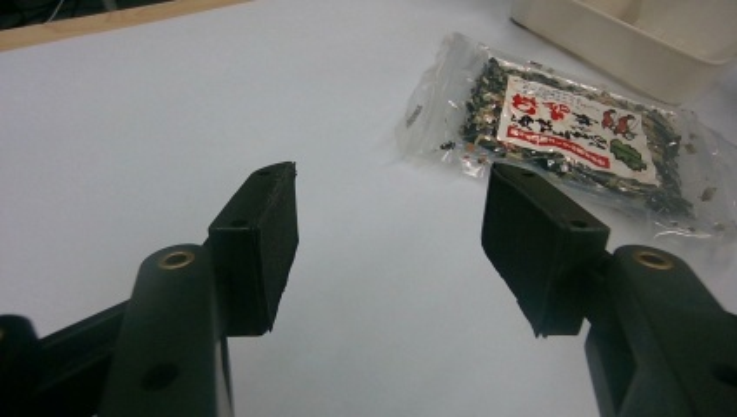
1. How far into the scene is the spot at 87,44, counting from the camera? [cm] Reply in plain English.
The distance between the lens and the spot at 87,44 is 31.6 cm.
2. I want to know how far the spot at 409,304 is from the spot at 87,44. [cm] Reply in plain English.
The Euclidean distance from the spot at 409,304 to the spot at 87,44 measures 34.1 cm.
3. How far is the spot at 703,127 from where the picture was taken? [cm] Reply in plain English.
The estimated depth of the spot at 703,127 from the camera is 32.8 cm.
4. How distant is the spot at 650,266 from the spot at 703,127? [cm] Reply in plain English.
The Euclidean distance from the spot at 703,127 to the spot at 650,266 measures 36.2 cm.
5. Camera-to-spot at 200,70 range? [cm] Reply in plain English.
The z-distance from the camera to the spot at 200,70 is 31.5 cm.
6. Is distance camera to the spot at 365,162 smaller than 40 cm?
yes
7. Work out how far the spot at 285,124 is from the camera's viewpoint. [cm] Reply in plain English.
The estimated depth of the spot at 285,124 from the camera is 28.6 cm.
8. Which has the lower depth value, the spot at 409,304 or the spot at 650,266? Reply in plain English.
Of the spot at 409,304 and the spot at 650,266, the shallower in depth is the spot at 650,266.
